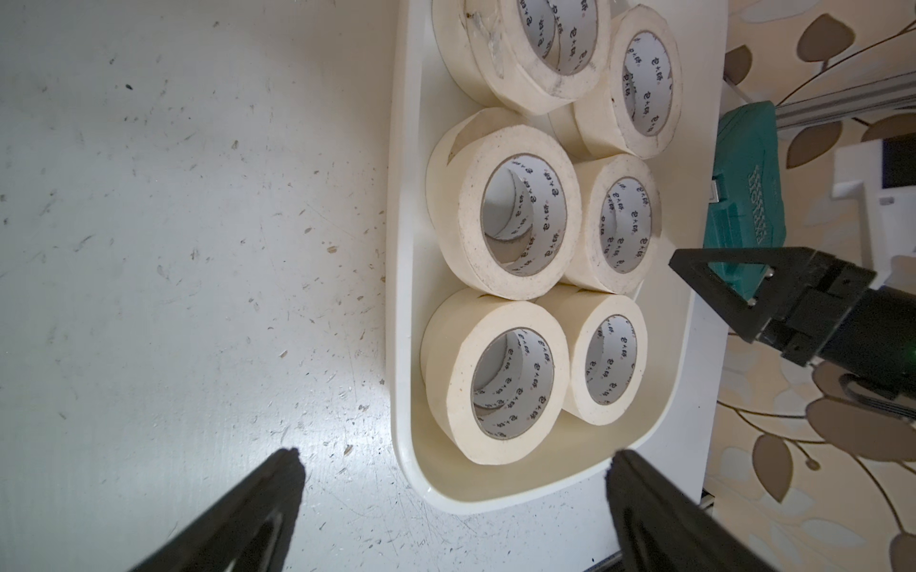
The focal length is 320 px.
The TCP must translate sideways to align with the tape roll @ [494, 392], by 4 cm to the right.
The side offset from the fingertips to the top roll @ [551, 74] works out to 7 cm to the right.
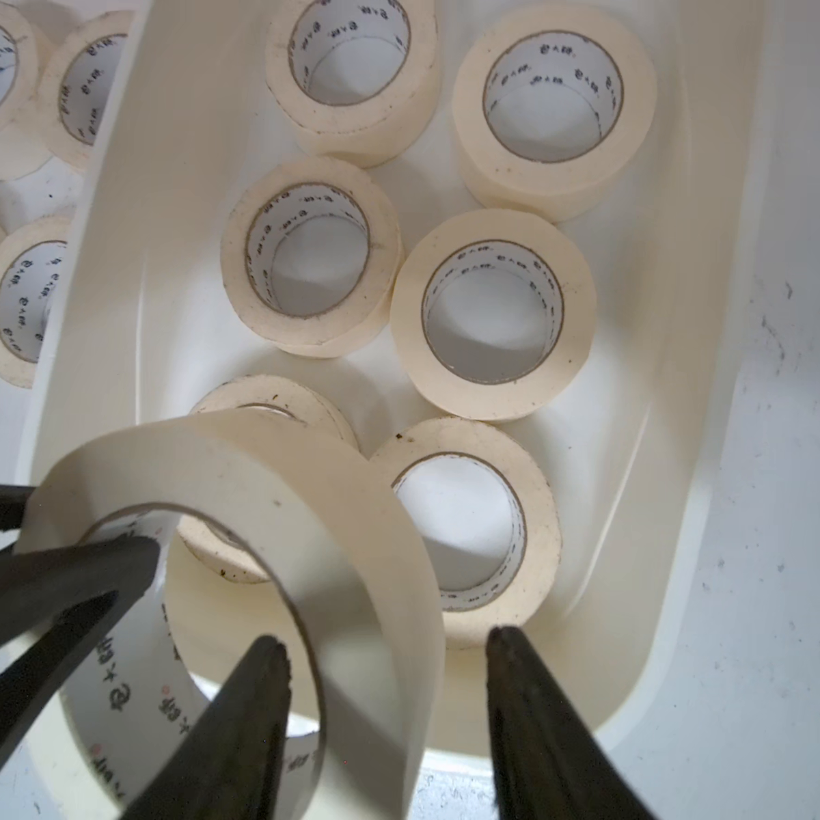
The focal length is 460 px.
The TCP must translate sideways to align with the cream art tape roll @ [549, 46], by 11 cm to the right.
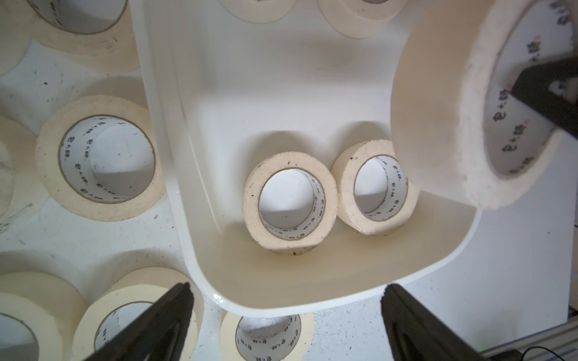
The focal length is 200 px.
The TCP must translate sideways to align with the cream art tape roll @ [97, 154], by 21 cm to the left.
